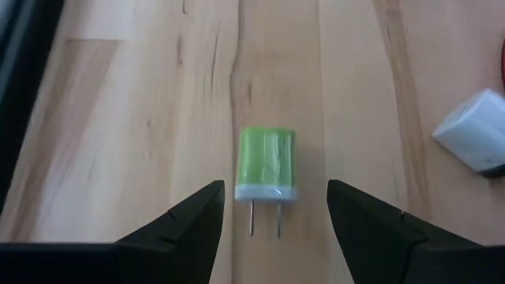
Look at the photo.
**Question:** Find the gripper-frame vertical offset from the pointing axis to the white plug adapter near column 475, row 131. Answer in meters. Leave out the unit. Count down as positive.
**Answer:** -0.021

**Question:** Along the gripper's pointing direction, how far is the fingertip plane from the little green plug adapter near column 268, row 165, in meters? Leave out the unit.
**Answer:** 0.007

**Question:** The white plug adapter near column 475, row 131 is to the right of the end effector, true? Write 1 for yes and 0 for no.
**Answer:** 1

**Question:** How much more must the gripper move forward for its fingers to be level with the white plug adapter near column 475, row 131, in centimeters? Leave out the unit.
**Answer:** 1.6

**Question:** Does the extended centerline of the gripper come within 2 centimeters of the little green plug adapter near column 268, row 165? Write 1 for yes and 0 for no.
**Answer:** 1

